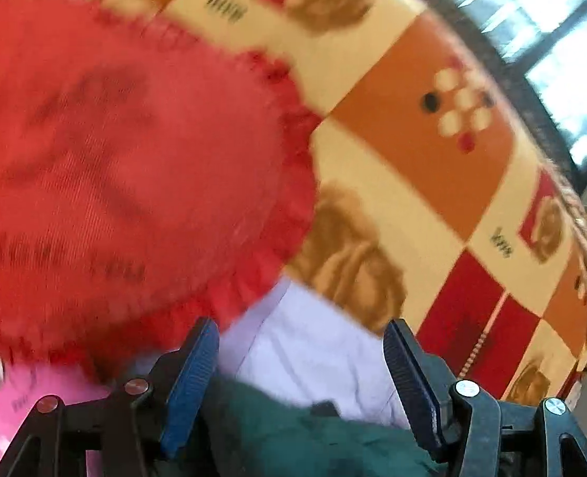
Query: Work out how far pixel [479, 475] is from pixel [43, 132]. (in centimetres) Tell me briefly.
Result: approx 27.5 cm
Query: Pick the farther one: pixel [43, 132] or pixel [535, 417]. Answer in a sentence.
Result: I'd go with pixel [43, 132].
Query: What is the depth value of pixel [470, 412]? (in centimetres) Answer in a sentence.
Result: The depth is 6.3 cm.
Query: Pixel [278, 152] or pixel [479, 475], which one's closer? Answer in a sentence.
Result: Pixel [479, 475] is the nearer one.
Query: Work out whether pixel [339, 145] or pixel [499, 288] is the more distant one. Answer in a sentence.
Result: Pixel [499, 288] is the farther one.
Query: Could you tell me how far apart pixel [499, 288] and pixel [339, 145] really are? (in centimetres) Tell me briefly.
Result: Close to 33.7 cm.
